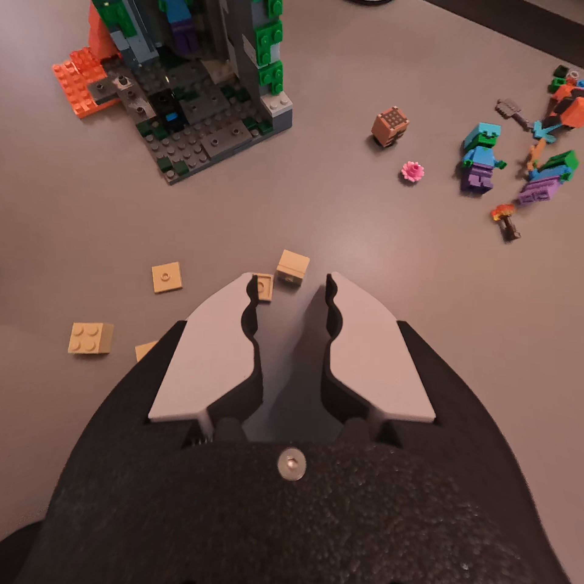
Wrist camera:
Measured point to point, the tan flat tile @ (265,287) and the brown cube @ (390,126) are 13.3 centimeters apart.
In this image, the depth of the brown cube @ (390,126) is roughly 16.0 centimeters.
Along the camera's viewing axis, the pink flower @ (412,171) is 16.6 centimeters out.
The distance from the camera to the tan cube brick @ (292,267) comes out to 13.8 centimeters.
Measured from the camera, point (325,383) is 7.3 centimeters away.
